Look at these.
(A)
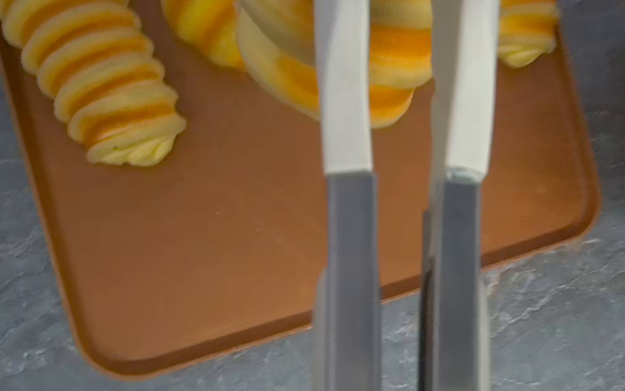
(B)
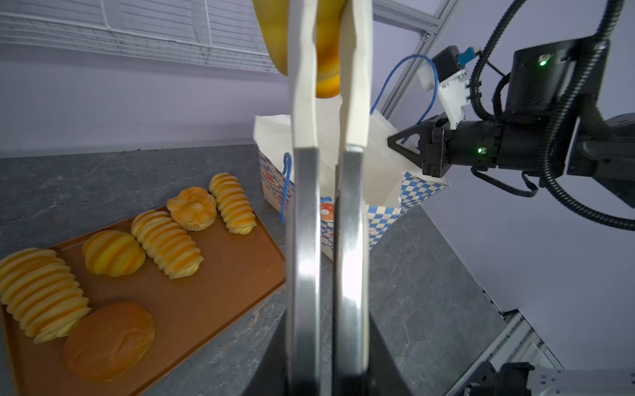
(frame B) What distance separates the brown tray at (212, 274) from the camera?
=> 431 mm or so.
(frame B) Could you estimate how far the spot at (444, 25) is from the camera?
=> It's roughly 668 mm from the lens.
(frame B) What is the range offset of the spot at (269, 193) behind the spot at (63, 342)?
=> Approximately 214 mm.
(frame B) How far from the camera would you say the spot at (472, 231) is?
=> About 679 mm from the camera.
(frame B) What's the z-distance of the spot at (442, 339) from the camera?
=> The depth is 512 mm.
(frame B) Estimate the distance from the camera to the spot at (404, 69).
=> The spot at (404, 69) sits about 782 mm away.
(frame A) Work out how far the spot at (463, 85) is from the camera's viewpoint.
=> 72 mm.
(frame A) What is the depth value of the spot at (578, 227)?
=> Its depth is about 337 mm.
